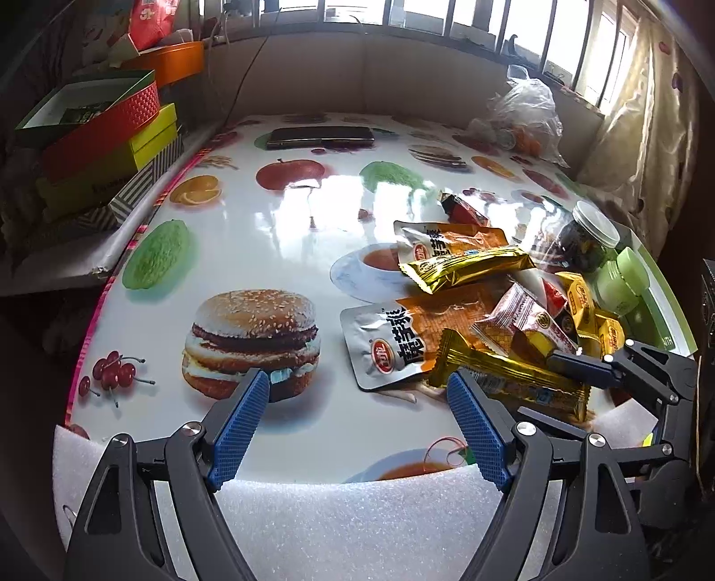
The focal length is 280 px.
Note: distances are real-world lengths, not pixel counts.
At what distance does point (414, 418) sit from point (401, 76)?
2.081 ft

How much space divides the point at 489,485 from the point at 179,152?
575 mm

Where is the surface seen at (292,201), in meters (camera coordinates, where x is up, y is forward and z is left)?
(0.099, 0.259, 0.063)

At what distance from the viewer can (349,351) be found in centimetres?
16.6

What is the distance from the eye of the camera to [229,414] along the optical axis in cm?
7.7

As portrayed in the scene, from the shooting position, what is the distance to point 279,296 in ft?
0.619

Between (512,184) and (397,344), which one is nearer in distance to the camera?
(397,344)

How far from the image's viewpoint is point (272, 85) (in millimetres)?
428

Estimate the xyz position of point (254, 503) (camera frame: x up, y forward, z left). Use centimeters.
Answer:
(-10.6, 10.8, 5.2)

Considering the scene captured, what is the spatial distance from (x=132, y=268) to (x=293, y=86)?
1.622 feet

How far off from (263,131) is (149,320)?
0.386 m

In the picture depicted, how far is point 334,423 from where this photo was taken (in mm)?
142

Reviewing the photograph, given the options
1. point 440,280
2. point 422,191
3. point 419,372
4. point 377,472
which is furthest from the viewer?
point 422,191

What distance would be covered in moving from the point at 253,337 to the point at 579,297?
10.70 inches

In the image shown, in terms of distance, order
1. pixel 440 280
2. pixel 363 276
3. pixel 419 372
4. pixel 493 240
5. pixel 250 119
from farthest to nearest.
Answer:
pixel 250 119 > pixel 493 240 > pixel 363 276 > pixel 440 280 > pixel 419 372

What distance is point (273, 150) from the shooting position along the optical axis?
0.338m

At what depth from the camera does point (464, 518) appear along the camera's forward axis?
0.342 ft

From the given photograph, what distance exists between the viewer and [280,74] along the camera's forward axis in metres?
0.414

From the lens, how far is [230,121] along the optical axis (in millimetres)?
443

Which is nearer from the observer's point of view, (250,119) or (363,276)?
(363,276)

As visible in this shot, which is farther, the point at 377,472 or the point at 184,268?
the point at 184,268

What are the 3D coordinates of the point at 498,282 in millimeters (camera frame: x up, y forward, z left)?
(15, 206, -118)

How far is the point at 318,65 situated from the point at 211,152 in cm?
30.9
